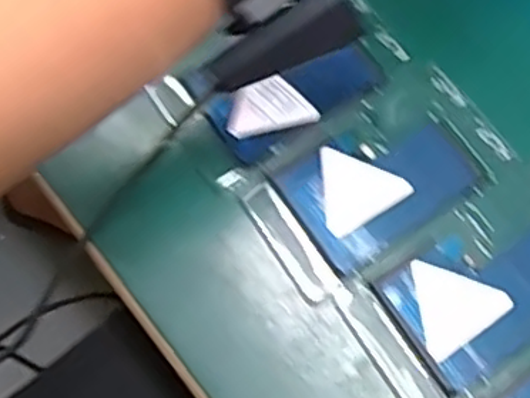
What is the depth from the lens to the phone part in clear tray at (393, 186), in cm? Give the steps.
Edges: (273, 250), (474, 106)
Physical size across the line of sight ≈ 12.6 cm
Size in pixels = √((474 − 273)² + (250 − 106)²) = 247 px
Focal length ≈ 790 px
Depth = focal length × physical size ÷ size in pixels = 790 × 12.6 ÷ 247 = 40.3 cm
